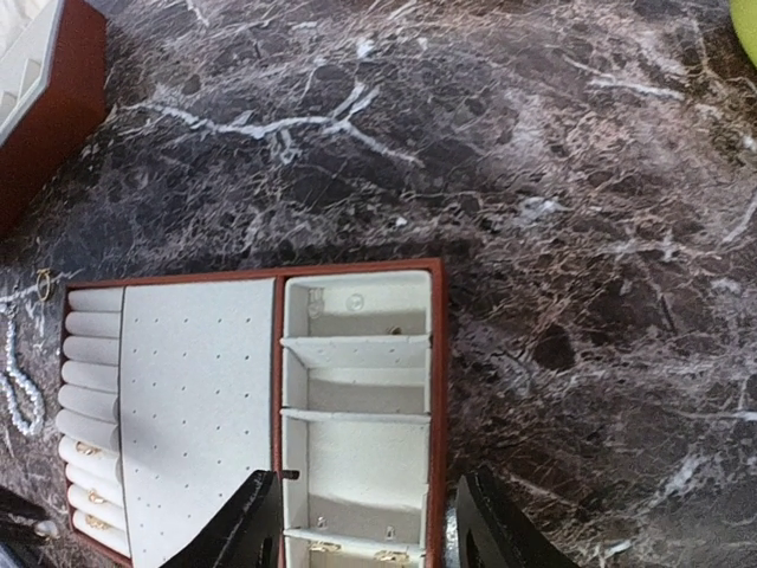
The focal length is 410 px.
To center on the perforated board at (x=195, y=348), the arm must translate left.
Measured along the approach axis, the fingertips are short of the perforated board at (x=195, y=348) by 6.8 cm.
